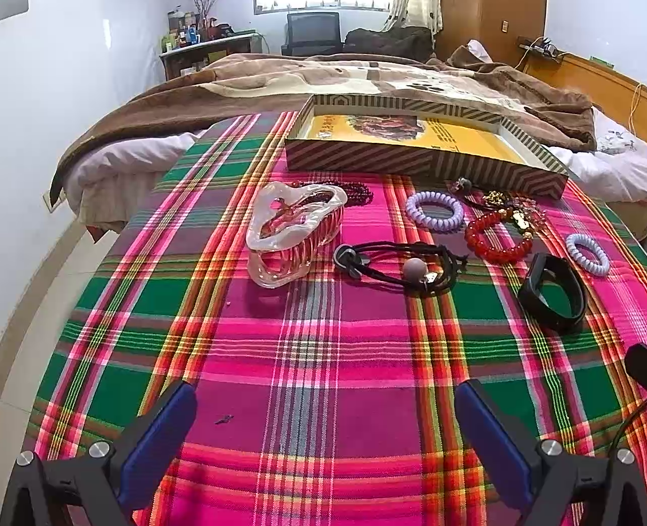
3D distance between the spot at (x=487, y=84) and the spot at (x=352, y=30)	142.3 centimetres
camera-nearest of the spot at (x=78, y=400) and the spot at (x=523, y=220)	The spot at (x=78, y=400)
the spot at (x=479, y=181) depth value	29.8 centimetres
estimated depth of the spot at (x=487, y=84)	127.9 centimetres
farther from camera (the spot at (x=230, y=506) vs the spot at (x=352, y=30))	The spot at (x=352, y=30)
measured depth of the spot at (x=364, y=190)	27.6 centimetres
